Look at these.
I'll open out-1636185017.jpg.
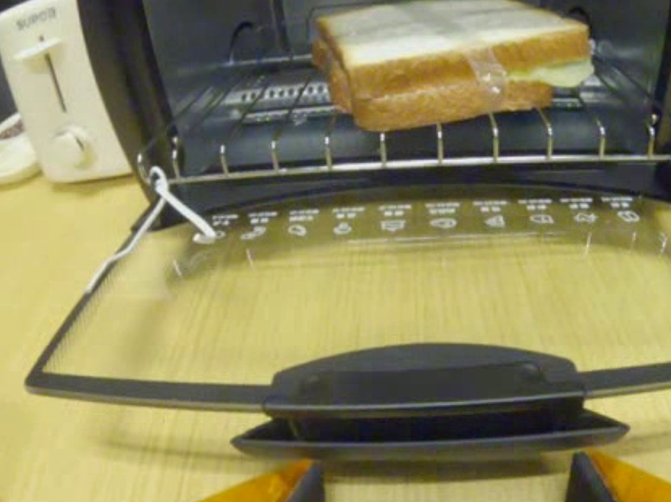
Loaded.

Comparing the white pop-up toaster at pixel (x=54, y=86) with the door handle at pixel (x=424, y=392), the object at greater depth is the white pop-up toaster.
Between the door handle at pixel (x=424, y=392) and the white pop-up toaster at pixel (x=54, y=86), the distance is 30.9 cm.
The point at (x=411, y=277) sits 22.2 cm from the camera.
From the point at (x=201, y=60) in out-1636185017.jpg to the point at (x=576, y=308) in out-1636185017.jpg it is 24.2 cm.
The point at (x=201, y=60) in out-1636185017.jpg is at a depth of 27.4 cm.
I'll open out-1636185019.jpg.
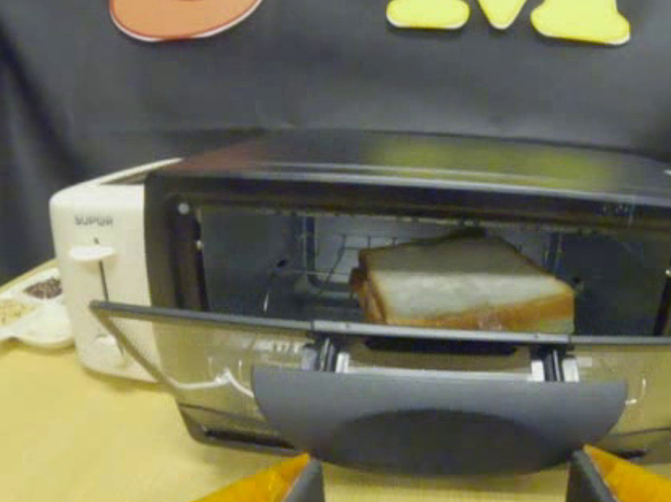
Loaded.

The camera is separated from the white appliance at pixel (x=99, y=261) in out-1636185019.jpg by 33.1 cm.
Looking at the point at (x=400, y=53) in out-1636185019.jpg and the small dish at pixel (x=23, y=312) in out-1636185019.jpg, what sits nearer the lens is the small dish at pixel (x=23, y=312) in out-1636185019.jpg.
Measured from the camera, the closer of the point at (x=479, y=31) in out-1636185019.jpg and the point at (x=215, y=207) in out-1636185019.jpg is the point at (x=215, y=207) in out-1636185019.jpg.
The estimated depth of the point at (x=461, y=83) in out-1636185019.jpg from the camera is 63.8 cm.
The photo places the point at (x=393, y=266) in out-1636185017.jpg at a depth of 22.9 cm.
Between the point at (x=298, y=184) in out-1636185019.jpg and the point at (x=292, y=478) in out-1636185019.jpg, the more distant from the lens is the point at (x=298, y=184) in out-1636185019.jpg.
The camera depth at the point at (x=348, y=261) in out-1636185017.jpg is 23.8 cm.
